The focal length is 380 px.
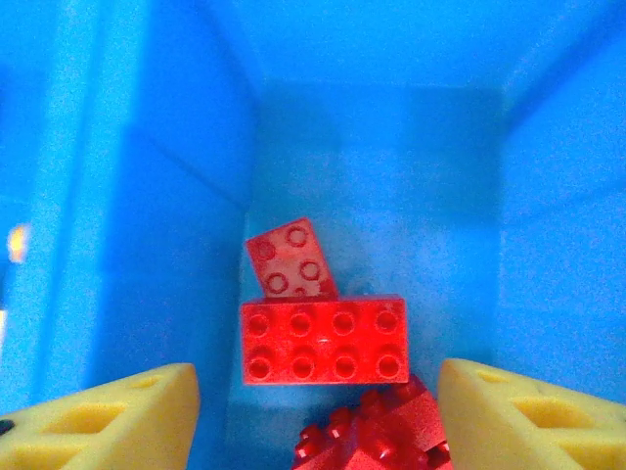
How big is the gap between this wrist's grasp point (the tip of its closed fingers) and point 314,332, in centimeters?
5.1

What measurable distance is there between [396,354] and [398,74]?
138mm

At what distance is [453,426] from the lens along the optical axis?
8.5 centimetres

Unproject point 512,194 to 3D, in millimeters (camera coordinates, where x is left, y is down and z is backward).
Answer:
(-96, -20, -184)

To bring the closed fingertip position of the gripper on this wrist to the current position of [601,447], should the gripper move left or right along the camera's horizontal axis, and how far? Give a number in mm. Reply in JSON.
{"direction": "right", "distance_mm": 43}

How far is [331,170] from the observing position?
0.647 ft

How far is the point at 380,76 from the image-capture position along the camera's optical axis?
198 mm

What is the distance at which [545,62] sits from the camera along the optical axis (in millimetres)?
169

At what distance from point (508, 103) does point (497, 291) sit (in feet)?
0.31

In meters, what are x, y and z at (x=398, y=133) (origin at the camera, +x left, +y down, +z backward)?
(-0.044, -0.053, -0.197)

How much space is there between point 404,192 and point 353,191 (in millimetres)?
26

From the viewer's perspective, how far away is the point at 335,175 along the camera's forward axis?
7.74 inches

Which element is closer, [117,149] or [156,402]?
[156,402]

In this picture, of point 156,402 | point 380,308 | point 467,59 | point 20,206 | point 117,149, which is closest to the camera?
point 156,402

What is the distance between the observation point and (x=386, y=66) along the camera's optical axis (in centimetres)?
19.0

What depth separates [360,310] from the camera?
0.473 ft

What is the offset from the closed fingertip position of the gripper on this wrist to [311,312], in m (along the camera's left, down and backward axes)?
(0.002, -0.006, -0.052)

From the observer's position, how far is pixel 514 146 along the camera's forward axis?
187mm

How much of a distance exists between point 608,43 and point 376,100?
98mm

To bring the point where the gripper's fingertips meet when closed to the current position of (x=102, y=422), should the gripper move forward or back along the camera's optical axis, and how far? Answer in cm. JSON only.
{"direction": "back", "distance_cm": 2.2}

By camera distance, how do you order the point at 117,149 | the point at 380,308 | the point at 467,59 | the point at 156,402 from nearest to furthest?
the point at 156,402, the point at 117,149, the point at 380,308, the point at 467,59

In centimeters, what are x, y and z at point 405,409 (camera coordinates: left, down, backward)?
(-3.5, 6.8, -14.8)

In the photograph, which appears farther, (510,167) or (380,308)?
(510,167)

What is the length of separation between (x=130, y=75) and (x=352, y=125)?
0.408 ft

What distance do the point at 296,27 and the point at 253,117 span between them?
47 mm

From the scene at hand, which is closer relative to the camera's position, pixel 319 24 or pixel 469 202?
pixel 319 24

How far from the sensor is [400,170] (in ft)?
0.64
